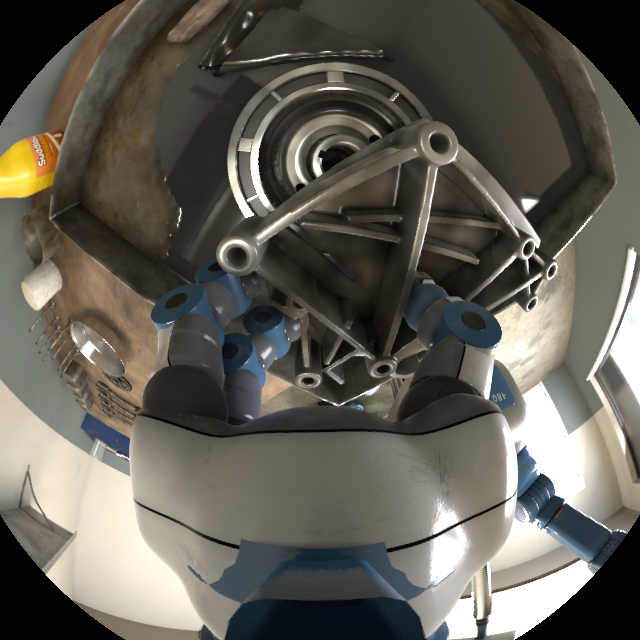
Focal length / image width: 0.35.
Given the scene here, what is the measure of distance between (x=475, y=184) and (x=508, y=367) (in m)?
2.915

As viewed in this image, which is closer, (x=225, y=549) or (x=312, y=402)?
(x=225, y=549)

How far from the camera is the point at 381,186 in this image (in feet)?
0.280

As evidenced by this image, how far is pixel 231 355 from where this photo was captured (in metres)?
0.090

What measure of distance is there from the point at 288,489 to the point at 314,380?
0.107 m

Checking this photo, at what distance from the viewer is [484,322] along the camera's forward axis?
0.070m

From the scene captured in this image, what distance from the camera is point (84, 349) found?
0.284m

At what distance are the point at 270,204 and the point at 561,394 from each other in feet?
14.579

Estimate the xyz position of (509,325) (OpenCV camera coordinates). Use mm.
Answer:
(1685, 49, 1512)

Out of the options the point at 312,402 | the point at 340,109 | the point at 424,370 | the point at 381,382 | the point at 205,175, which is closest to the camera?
the point at 424,370

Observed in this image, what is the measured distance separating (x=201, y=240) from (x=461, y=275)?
0.745 ft

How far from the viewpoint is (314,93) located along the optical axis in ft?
0.315

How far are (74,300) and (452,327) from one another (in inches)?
21.51

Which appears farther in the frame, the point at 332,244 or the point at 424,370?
the point at 332,244

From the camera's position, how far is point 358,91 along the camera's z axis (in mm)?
93

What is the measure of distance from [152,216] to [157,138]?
83mm

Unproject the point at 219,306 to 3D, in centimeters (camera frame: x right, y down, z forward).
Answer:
(-3.8, -0.5, 7.9)

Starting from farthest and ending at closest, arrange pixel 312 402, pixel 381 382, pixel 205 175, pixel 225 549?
pixel 312 402 → pixel 381 382 → pixel 205 175 → pixel 225 549

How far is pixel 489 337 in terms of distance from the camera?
0.065 m

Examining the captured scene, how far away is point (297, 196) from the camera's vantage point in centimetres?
8.6

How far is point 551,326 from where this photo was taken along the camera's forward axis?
1.548 m

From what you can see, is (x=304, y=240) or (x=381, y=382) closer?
(x=304, y=240)

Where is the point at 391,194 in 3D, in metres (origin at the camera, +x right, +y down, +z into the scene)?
(0.032, -0.057, 0.088)
